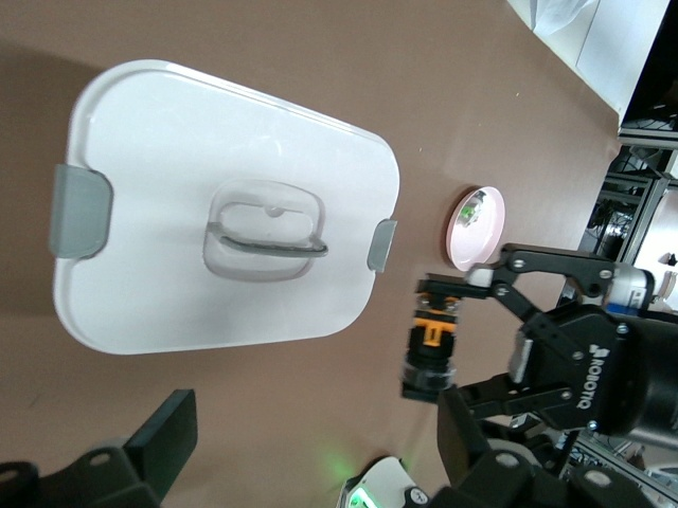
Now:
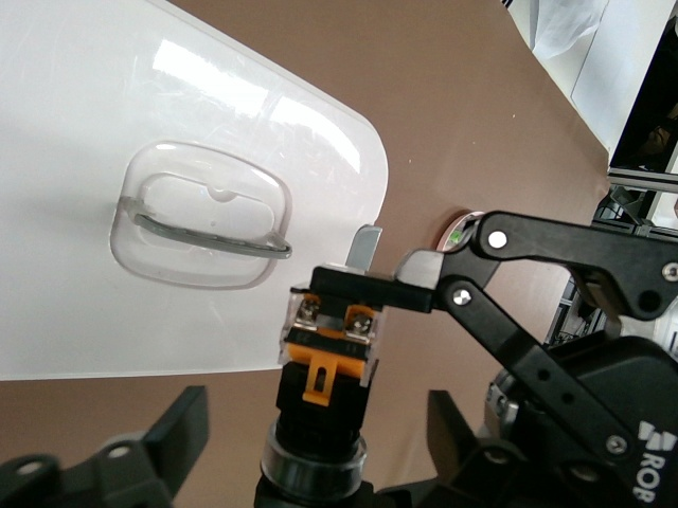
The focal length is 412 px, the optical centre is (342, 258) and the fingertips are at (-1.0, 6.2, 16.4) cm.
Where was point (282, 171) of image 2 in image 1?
[316, 189]
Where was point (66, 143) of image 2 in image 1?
[172, 192]
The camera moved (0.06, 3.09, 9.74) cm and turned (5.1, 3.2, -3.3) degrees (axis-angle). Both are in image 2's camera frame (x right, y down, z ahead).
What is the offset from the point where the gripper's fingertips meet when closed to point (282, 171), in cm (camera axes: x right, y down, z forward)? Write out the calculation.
Match in image 1: (316, 189)
Lens distortion: small
Corrected for the turn = (316, 189) rotated by (-5.1, -3.2, 3.3) degrees = (296, 224)
Shift in y = 224 − 171 = 53 px
Pixels from centre = 224 − 258 = -34 px
Depth = (focal length × move down − pixels from centre × move ahead) / shift = (412 × 3.09 − (-34) × 9.74) / 53 = (1273.08 − (-331.16)) / 53 = 1604.24 / 53 = 30.3 cm
Right of the camera = (x − centre x) × depth / focal length = (282 − 342) × 30.3 / 412 = -4.4 cm
Down from the camera = (y − centre y) × depth / focal length = (171 − 258) × 30.3 / 412 = -6.4 cm
From the fingertips = (right, down, depth) − fingertips = (-4.4, -6.4, 30.3) − (-1.0, 6.2, 16.4) = (-3.4, -12.6, 13.9) cm
Between the fingers? no
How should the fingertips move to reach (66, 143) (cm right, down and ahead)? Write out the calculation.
Match in image 1: (172, 192)
Lens distortion: small
Corrected for the turn = (172, 192) rotated by (-5.1, -3.2, 3.3) degrees = (150, 218)
Shift in x = 150 − 66 = 84 px
Pixels from centre = 150 − 342 = -192 px
Depth = (focal length × move right − pixels from centre × move ahead) / shift = (412 × 0.06 − (-192) × 9.74) / 84 = (24.72 − (-1870.08)) / 84 = 1894.8 / 84 = 22.6 cm
Right of the camera ≈ -15.4 cm
Down from the camera ≈ -6.4 cm
From the fingertips = (right, down, depth) − fingertips = (-15.4, -6.4, 22.6) − (-1.0, 6.2, 16.4) = (-14.4, -12.6, 6.2) cm
Between the fingers? no
